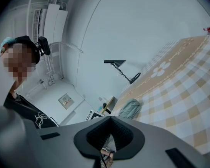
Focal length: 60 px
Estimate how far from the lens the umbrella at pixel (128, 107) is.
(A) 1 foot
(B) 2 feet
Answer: A
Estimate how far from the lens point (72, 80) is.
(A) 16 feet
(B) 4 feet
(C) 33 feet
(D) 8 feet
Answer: D
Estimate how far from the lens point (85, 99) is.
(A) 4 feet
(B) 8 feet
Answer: B
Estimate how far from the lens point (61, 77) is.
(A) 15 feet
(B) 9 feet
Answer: B
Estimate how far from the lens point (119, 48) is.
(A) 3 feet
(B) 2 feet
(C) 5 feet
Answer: A
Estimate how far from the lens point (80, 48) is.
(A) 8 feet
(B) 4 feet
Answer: B
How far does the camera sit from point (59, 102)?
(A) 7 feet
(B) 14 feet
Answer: A
